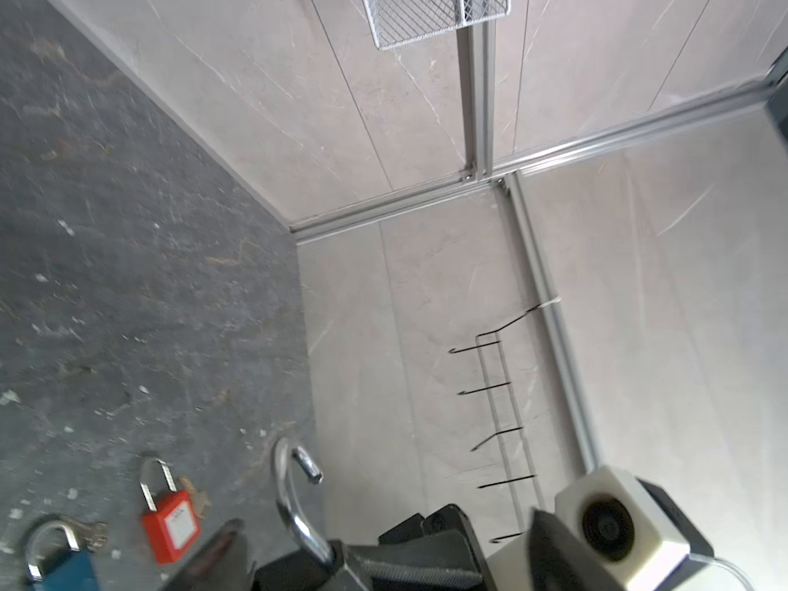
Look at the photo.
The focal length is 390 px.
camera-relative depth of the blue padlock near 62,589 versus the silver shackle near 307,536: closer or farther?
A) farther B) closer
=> A
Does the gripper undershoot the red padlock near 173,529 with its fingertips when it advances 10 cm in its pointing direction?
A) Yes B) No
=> A
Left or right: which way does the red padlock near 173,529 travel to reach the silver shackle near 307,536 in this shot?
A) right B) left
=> A
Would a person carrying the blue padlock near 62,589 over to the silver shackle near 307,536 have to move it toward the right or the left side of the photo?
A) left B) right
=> B
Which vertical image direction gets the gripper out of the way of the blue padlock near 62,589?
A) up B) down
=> A
